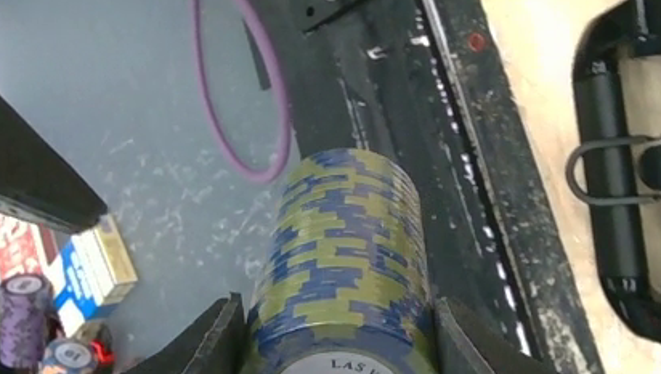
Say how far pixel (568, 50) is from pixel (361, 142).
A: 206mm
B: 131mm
B
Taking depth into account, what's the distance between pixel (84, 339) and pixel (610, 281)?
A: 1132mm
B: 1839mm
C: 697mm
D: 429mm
D
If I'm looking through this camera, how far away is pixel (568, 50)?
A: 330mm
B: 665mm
A
